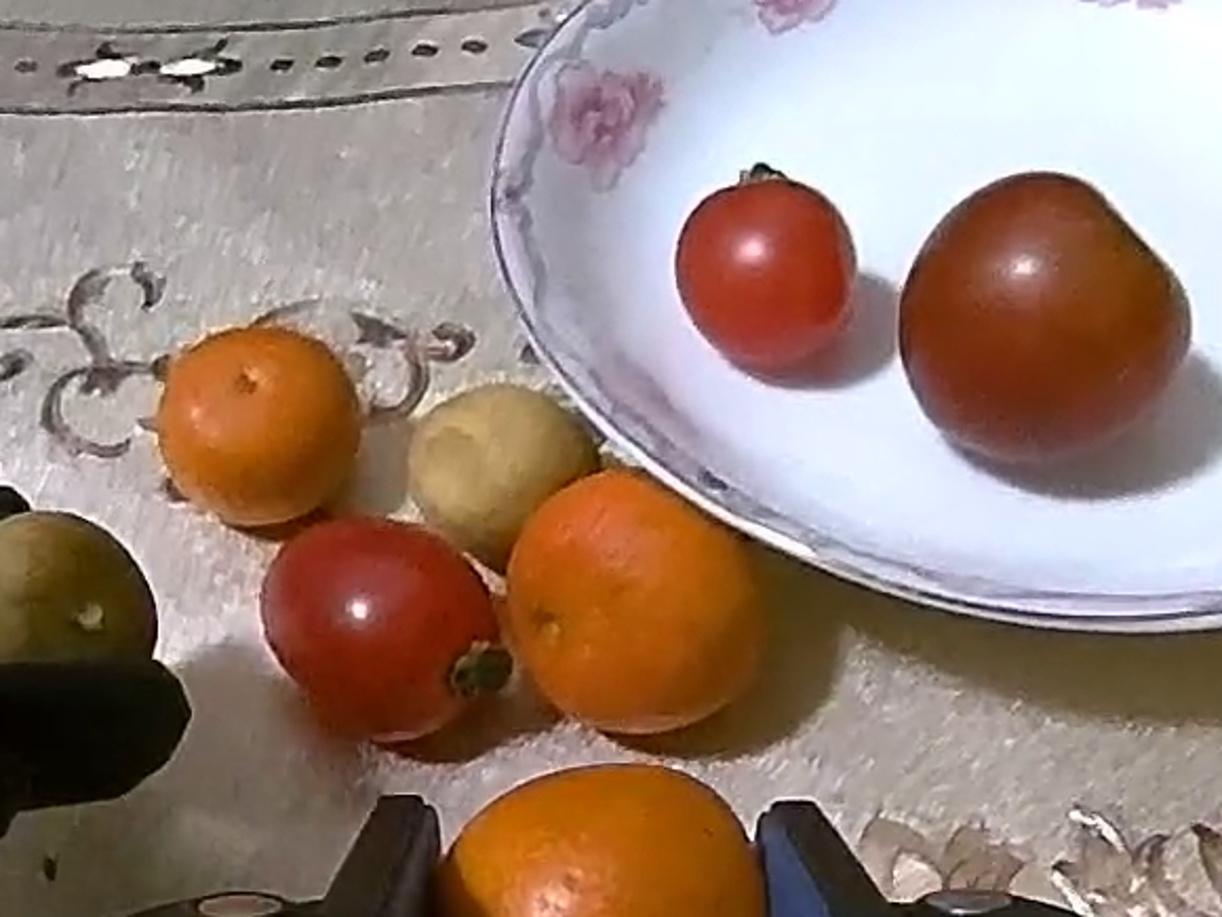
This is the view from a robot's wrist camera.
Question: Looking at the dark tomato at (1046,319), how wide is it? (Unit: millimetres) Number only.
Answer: 39

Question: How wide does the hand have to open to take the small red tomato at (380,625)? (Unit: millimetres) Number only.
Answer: 28

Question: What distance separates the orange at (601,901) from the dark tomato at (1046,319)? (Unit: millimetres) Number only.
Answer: 111

